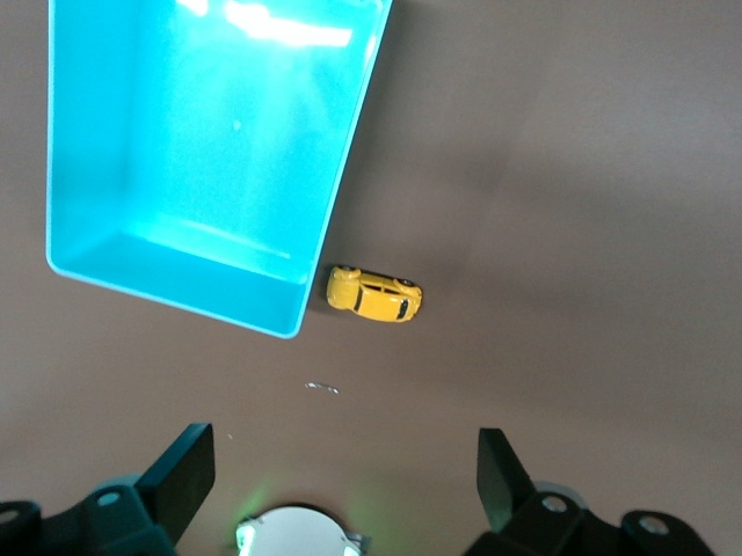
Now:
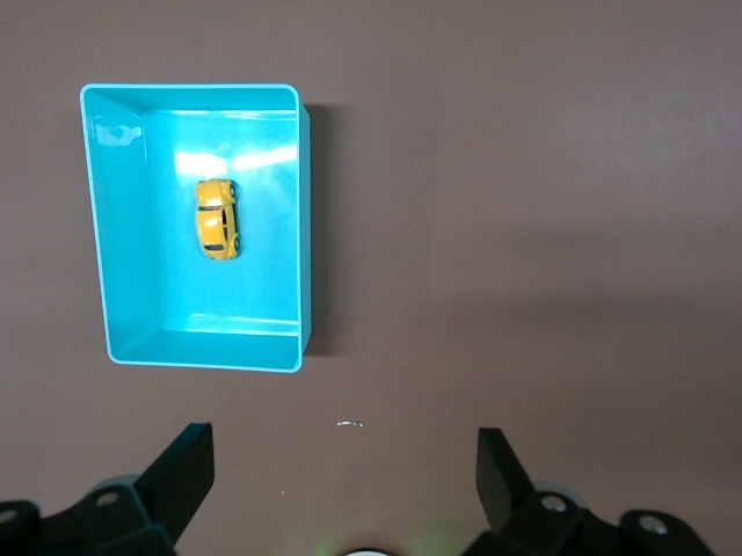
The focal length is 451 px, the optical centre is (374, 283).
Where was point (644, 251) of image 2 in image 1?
[704, 297]
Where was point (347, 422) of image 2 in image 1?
[321, 385]
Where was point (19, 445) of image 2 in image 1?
out of view
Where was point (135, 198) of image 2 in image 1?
[116, 49]
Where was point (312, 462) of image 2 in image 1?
[271, 415]
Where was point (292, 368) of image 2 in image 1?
[286, 334]
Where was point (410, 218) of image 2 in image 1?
[469, 184]
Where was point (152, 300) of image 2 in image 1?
[117, 193]
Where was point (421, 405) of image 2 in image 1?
[408, 388]
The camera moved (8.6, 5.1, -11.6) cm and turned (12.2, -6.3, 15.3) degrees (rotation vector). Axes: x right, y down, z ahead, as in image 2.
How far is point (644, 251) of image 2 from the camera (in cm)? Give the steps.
Same point in image 1: (704, 297)
Lens distortion: small
Without the rotation = (704, 297) rotated by (-12.2, 6.3, -15.3) degrees = (794, 295)
Shift in x = 794 - 644 = 150 px
Pixels from centre = 794 - 374 = 420 px
Depth = (focal length · move right - pixels from centre · move ahead) / shift = (451 · 8.6 - 420 · (-11.6)) / 150 = (3878.6 - (-4872)) / 150 = 8750.6 / 150 = 58.3 cm
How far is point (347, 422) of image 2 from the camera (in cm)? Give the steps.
Same point in image 1: (321, 385)
Lens distortion: small
Without the rotation = (321, 385) rotated by (-12.2, 6.3, -15.3) degrees = (413, 496)
Shift in y = 496 - 422 = 74 px
Pixels from centre = 496 - 283 = 213 px
Depth = (focal length · move down - pixels from centre · move ahead) / shift = (451 · 5.1 - 213 · (-11.6)) / 74 = (2300.1 - (-2470.8)) / 74 = 4770.9 / 74 = 64.5 cm
